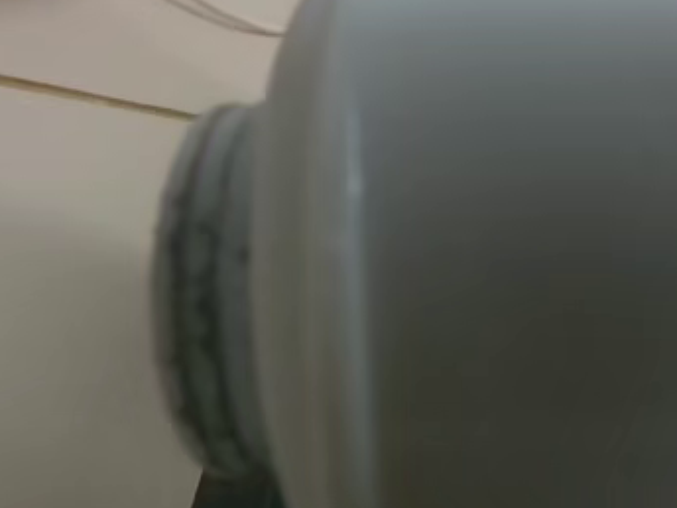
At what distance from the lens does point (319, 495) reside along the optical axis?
63 mm

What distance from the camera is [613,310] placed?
0.059 metres

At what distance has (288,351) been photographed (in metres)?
0.063

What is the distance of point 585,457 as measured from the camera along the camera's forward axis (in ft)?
0.198

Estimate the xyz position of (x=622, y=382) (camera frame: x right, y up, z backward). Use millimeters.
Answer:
(22, -10, -59)

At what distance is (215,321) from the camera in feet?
0.221

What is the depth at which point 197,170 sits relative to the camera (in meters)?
0.062

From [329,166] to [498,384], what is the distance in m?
0.021

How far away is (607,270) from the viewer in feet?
0.191

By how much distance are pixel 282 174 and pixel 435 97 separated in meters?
0.014

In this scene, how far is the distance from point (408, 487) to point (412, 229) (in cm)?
2.0

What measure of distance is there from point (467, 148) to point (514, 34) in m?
0.011

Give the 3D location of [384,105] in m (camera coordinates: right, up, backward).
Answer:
(0.004, 0.012, -0.061)

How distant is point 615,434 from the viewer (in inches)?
2.36

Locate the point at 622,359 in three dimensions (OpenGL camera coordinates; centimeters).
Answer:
(2.2, -0.8, -5.9)

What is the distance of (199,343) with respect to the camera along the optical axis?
0.069m
